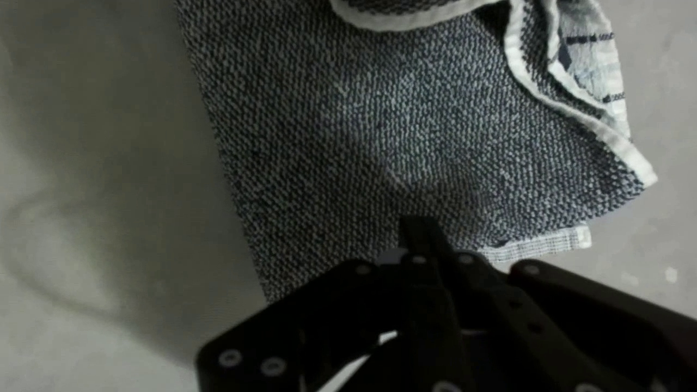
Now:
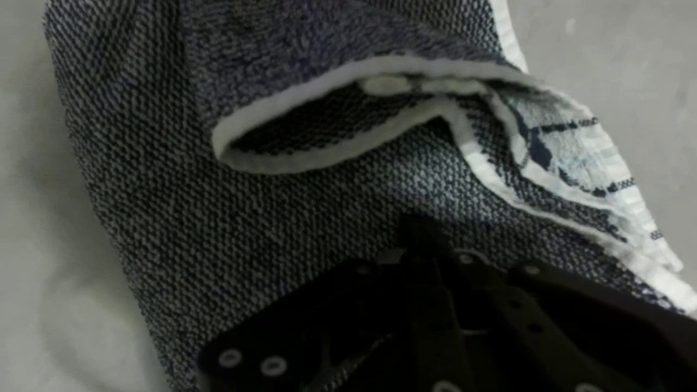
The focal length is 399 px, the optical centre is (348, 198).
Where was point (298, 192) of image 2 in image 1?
[365, 55]
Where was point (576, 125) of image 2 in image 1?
[596, 38]
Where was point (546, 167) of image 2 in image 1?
[566, 69]
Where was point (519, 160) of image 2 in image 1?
[551, 55]
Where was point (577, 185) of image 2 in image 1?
[585, 88]
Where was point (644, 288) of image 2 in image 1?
[620, 165]
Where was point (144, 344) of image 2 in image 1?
[199, 174]
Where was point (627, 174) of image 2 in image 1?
[620, 89]
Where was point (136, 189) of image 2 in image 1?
[229, 22]
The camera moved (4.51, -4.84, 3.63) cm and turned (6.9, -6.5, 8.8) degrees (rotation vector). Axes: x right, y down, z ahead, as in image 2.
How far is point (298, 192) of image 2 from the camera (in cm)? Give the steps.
Same point in image 1: (365, 55)
Lens distortion: small
Without the rotation = (365, 55) rotated by (-6.9, 6.5, -8.8) degrees = (391, 102)
Disparity in x = 391 - 298 = 93 px
Pixels from centre = 391 - 348 = 43 px
Depth = (focal length * move right - pixels from centre * move ahead) / disparity = (399 * 4.51 - 43 * 3.63) / 93 = (1799.49 - 156.09) / 93 = 1643.4 / 93 = 17.7 cm
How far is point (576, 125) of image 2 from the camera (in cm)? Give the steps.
Same point in image 1: (596, 38)
Lens distortion: small
Without the rotation = (596, 38) rotated by (-6.9, 6.5, -8.8) degrees = (624, 42)
Disparity in y = 42 - 125 = -83 px
Pixels from centre = 42 - 198 = -156 px
Depth = (focal length * move down - pixels from centre * move ahead) / disparity = (399 * (-4.84) - (-156) * 3.63) / (-83) = (-1931.16 - (-566.28)) / (-83) = -1364.88 / (-83) = 16.4 cm
